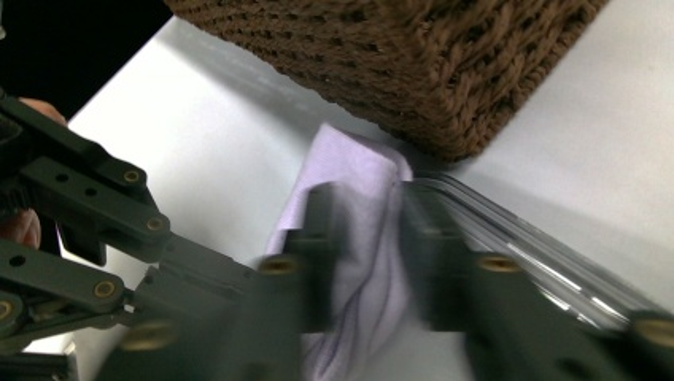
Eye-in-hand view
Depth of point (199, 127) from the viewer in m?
0.25 m.
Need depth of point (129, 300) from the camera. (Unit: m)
0.10 m.
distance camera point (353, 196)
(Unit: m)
0.09 m.
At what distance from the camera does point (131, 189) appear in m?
0.13 m.
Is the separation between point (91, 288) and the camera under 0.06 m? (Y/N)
N.
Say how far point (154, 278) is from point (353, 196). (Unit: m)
0.07 m.
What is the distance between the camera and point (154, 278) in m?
0.11 m.
